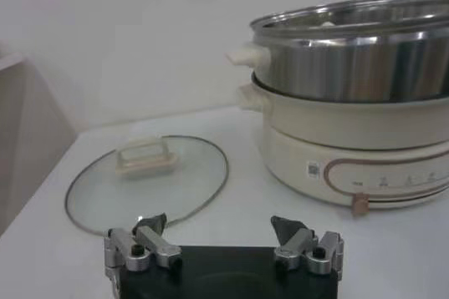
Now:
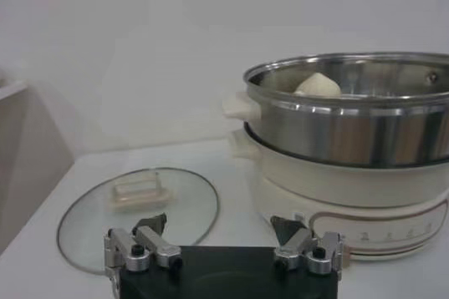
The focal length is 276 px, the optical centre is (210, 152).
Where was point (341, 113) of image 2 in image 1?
[358, 43]
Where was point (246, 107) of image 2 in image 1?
[254, 53]
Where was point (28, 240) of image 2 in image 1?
[36, 209]
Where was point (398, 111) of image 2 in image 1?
[421, 34]
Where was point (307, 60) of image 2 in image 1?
[316, 11]
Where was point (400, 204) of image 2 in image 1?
[421, 144]
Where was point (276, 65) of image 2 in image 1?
[283, 17]
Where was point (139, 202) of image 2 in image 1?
[146, 167]
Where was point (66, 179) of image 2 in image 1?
[71, 153]
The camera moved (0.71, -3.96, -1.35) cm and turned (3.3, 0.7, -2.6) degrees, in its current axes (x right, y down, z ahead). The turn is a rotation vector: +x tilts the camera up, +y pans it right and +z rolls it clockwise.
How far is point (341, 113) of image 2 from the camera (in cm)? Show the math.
In image 1: (358, 43)
Lens distortion: small
Corrected for the turn = (358, 43) rotated by (-3.3, -0.7, 2.6) degrees = (355, 68)
Parallax in y = 68 - 113 = -45 px
Pixels from centre = 68 - 152 = -84 px
Depth = (focal length · move down - pixels from centre · move ahead) / parallax = (276 · (-3.96) - (-84) · (-1.35)) / (-45) = (-1092.96 - 113.4) / (-45) = -1206.36 / (-45) = 26.8 cm
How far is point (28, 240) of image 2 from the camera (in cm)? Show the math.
In image 1: (36, 209)
Lens distortion: small
Corrected for the turn = (36, 209) rotated by (-3.3, -0.7, 2.6) degrees = (26, 218)
Parallax in y = 218 - 240 = -22 px
Pixels from centre = 218 - 152 = 66 px
Depth = (focal length · move down - pixels from centre · move ahead) / parallax = (276 · (-3.96) - 66 · (-1.35)) / (-22) = (-1092.96 - (-89.1)) / (-22) = -1003.86 / (-22) = 45.6 cm
